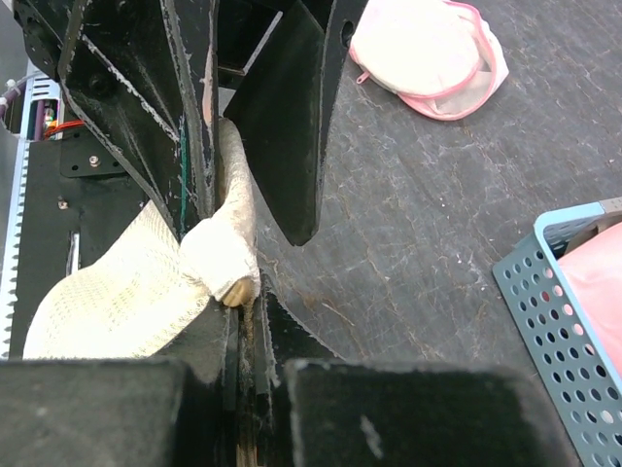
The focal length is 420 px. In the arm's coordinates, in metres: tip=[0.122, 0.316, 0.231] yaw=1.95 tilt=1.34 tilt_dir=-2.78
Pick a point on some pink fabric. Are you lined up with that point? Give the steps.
Pink fabric: pixel (613, 269)
Going straight down, the gripper lands at: (248, 282)
Gap right in the picture ≈ 0.290 m
Gap up in the picture ≈ 0.065 m
Picture right, in the arm's axes = (cos(yaw), sin(yaw)) = (cos(1.95), sin(1.95)) = (-0.370, 0.929)
Picture up, in the arm's axes = (-sin(yaw), cos(yaw)) = (-0.929, -0.370)
Move = gap right · picture right + gap up · picture up = 0.290 · (-0.370, 0.929) + 0.065 · (-0.929, -0.370) = (-0.168, 0.245) m
Target = tip + move = (0.122, 0.316) + (-0.168, 0.245) = (-0.046, 0.561) m
Length of the move = √((-0.168)² + 0.245²) = 0.297 m
Lined up (within 0.02 m)? 0.297 ≥ 0.02, so no
